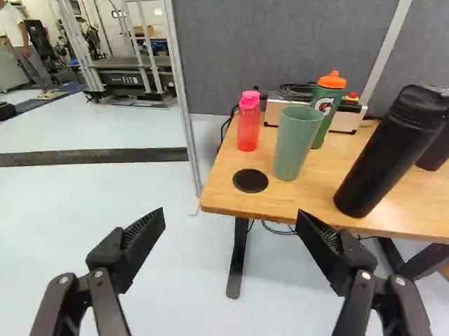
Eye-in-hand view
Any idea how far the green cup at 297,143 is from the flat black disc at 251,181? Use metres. 0.14 metres
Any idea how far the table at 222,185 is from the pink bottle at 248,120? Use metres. 0.20 metres
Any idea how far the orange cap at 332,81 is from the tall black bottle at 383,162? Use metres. 0.29 metres
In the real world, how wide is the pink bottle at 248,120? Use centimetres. 6 centimetres
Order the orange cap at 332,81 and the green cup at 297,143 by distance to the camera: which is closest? The green cup
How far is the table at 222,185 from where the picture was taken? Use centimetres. 43 centimetres
